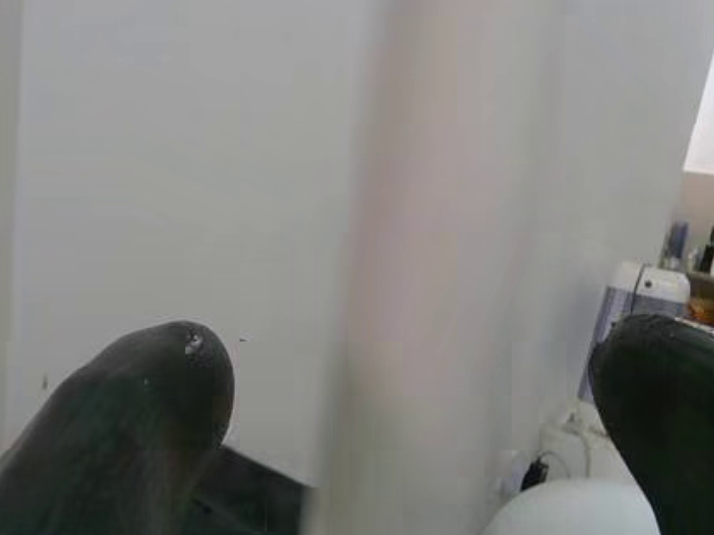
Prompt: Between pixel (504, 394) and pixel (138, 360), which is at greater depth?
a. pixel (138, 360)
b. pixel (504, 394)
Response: b

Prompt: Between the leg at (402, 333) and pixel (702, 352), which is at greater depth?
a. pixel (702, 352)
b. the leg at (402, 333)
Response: b

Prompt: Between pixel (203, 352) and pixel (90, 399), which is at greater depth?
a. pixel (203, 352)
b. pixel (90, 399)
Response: a

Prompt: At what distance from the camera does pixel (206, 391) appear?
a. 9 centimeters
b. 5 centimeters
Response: a

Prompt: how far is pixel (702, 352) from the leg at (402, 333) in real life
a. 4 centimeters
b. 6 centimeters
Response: a

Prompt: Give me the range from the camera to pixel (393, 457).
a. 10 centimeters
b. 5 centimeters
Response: a

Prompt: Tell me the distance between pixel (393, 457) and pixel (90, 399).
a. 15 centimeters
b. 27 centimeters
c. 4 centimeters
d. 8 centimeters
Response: c

